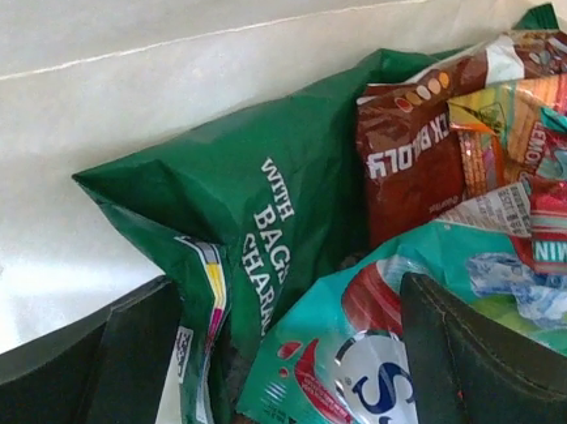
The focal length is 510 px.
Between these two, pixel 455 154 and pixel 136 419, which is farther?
pixel 455 154

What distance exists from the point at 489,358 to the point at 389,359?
0.06m

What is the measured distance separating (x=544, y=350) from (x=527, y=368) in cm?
1.2

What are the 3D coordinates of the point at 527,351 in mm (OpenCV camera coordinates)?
(42, 24, 85)

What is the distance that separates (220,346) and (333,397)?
3.3 cm

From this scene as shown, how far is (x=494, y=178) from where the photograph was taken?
16.0 centimetres

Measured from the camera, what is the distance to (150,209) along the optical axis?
0.444 feet

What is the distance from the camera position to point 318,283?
0.14 m

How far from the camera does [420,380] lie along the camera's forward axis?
4.72 inches

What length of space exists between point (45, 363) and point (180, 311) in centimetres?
6.1

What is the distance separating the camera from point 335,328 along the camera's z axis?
0.14m

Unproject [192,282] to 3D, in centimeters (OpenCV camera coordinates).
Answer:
(-2.3, 1.8, 13.1)

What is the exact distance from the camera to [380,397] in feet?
0.43

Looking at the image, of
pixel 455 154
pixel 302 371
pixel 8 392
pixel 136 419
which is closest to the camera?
pixel 8 392

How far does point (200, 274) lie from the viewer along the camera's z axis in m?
0.13

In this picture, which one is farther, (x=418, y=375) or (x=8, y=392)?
(x=418, y=375)

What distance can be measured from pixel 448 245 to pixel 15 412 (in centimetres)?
11.5

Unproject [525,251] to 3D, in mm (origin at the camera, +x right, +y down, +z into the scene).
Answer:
(69, 11, 142)

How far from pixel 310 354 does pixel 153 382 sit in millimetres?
41

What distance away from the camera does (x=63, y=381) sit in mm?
81

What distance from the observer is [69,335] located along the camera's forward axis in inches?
3.83

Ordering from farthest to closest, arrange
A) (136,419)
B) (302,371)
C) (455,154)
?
(455,154) > (302,371) > (136,419)
